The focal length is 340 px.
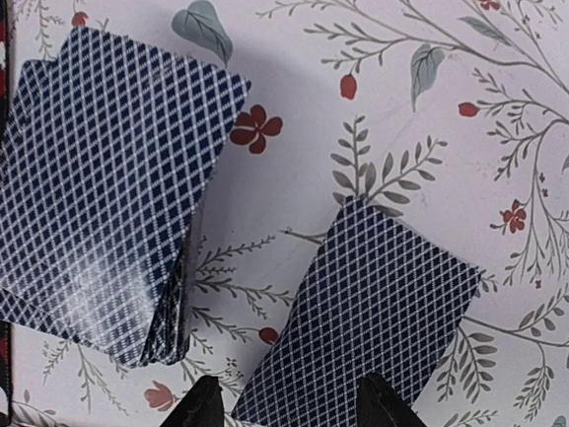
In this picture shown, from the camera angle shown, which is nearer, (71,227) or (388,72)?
(71,227)

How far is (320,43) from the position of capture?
0.112 m

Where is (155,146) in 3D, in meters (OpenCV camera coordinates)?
(-0.033, -0.017, 0.080)

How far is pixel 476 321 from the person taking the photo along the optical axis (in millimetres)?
111

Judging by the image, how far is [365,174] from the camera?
0.111 metres

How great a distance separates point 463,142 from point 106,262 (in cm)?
12.7

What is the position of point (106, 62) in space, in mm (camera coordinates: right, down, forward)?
(-51, -43, 80)

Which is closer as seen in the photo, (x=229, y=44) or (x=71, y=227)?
(x=71, y=227)

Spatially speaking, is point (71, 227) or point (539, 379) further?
point (539, 379)

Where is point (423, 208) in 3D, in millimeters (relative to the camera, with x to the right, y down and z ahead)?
(49, -2, 112)

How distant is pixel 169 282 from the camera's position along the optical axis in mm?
82

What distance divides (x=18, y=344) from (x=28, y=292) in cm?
4.4

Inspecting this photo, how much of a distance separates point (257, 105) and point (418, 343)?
10.0 centimetres

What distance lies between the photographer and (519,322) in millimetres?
113

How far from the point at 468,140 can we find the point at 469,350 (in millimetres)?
82

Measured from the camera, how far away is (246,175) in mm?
108

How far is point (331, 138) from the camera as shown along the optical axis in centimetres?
11.1

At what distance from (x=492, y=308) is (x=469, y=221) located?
3.7cm

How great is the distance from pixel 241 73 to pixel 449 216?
90mm

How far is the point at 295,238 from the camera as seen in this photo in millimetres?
108

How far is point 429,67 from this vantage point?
115 mm
